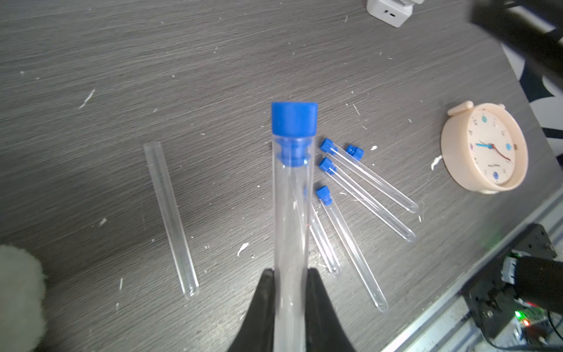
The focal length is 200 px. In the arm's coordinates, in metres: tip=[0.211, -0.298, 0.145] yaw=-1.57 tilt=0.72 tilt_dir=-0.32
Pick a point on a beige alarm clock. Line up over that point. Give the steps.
Beige alarm clock: pixel (487, 149)
Spot straight below the gripper: (285, 281)
Offset right in the image ≈ 0.336 m
Offset up in the image ≈ 0.115 m
Image right, in the arm's axes = (cos(yaw), sin(yaw)) = (cos(-1.57), sin(-1.57)) = (0.001, -1.000)
Image up, in the arm's axes = (-sin(yaw), cos(yaw)) = (1.000, 0.001)
Move = offset right × image right + offset up × image up = 0.336 × (0.001, -1.000) + 0.115 × (1.000, 0.001) = (0.115, -0.336) m
Goal = tip + move = (0.211, -0.298) + (0.115, -0.336) = (0.326, -0.634) m
Length of the move = √(0.115² + (-0.336)²) = 0.355 m
Lined up already (within 0.02 m)? 0.355 ≥ 0.02, so no
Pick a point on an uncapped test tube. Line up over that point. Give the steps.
Uncapped test tube: pixel (171, 220)
Spot straight below the gripper: (285, 281)
Offset right in the image ≈ -0.084 m
Offset up in the image ≈ 0.025 m
Image right, in the arm's axes = (cos(yaw), sin(yaw)) = (cos(-1.57), sin(-1.57)) = (0.001, -1.000)
Image up, in the arm's axes = (-sin(yaw), cos(yaw)) = (1.000, 0.001)
Move = offset right × image right + offset up × image up = -0.084 × (0.001, -1.000) + 0.025 × (1.000, 0.001) = (0.025, 0.084) m
Goal = tip + move = (0.211, -0.298) + (0.025, 0.084) = (0.236, -0.214) m
Length of the move = √(0.025² + 0.084²) = 0.088 m
Lined up already (within 0.02 m)? 0.088 ≥ 0.02, so no
